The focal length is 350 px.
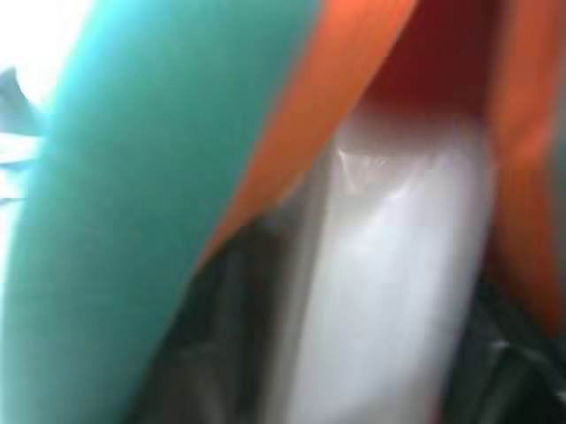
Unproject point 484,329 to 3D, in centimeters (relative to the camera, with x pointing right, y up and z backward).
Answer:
(3.4, -2.0, -5.8)

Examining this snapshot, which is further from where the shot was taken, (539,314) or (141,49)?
(539,314)

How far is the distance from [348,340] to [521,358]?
2.7cm

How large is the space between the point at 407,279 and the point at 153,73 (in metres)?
0.05

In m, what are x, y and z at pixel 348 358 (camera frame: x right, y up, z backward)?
(0.012, -0.026, -0.062)

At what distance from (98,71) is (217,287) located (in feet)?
0.13

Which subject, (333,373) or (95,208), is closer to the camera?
(95,208)

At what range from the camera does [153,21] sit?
3.7 cm

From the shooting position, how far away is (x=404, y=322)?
2.46 inches

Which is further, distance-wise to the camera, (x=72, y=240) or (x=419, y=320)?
(x=419, y=320)

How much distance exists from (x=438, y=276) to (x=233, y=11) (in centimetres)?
5.4

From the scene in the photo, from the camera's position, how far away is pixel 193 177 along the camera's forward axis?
0.05 m

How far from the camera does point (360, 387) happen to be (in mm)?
61

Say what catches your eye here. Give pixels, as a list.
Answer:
- white box (397, 265)

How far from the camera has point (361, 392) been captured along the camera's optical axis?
0.202 feet

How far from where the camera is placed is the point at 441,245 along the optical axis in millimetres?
62

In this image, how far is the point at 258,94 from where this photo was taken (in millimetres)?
46

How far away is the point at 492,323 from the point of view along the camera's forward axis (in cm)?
5.8
